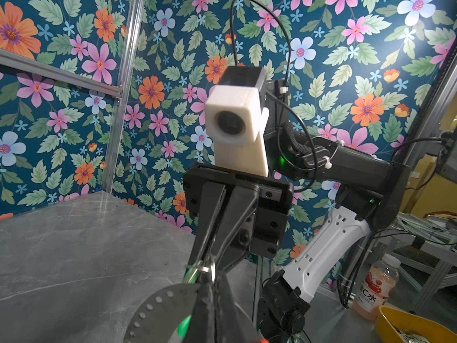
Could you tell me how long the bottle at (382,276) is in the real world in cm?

19.8

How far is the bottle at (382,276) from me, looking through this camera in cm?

57.1

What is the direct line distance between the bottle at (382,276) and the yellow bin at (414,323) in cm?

16.7

